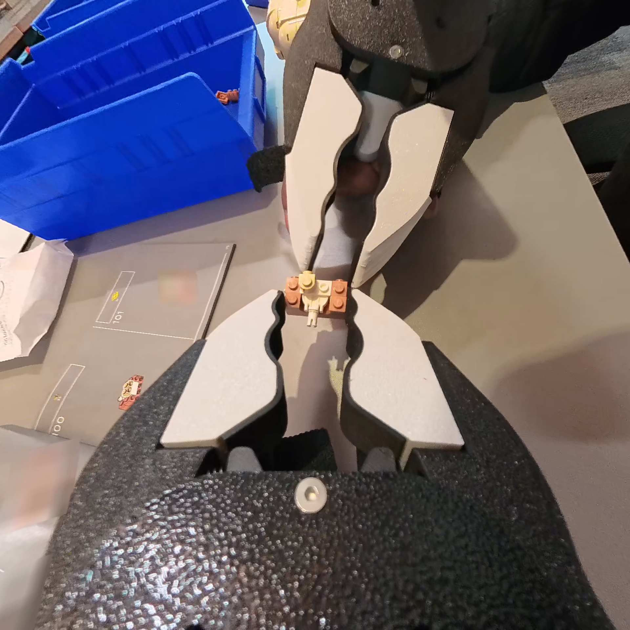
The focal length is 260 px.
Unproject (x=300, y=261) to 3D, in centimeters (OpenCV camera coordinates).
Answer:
(-0.7, -2.7, 13.3)

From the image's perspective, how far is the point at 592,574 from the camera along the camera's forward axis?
0.114 meters

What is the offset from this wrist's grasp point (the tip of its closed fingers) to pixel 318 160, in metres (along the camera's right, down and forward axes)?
(0.002, -0.061, -0.019)

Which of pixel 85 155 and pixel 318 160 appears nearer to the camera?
pixel 318 160

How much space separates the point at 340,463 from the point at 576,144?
1.441ft

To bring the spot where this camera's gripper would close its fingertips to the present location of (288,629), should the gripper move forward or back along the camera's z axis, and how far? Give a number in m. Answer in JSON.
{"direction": "back", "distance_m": 0.107}

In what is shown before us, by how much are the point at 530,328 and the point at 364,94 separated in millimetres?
161

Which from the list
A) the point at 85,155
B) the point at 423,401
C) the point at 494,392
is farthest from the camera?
the point at 85,155

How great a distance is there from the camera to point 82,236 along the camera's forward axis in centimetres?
30.8

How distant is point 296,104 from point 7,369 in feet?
1.146

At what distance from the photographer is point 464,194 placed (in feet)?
0.672

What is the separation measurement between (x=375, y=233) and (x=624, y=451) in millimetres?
158

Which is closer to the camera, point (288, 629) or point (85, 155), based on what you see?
point (288, 629)

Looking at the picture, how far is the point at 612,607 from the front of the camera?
0.109 meters

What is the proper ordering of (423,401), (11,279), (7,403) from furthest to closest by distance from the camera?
(11,279) → (7,403) → (423,401)

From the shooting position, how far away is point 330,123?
12.3cm

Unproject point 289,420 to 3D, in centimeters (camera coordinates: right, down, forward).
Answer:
(-1.7, 6.8, 17.1)

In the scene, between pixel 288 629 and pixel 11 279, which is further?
pixel 11 279

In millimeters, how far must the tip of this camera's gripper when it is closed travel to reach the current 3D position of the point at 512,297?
127

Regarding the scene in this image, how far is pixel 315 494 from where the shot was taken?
5.2cm

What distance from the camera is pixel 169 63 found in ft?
1.047

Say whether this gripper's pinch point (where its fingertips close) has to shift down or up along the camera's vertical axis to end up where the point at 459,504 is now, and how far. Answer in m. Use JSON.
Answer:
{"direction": "down", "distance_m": 0.045}

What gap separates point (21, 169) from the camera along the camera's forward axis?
0.220 metres

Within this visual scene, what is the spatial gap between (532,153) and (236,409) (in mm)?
276

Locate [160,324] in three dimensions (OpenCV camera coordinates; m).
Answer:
(-0.132, 0.008, 0.226)

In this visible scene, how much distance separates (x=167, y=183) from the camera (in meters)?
0.252

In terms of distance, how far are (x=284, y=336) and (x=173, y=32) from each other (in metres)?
0.375
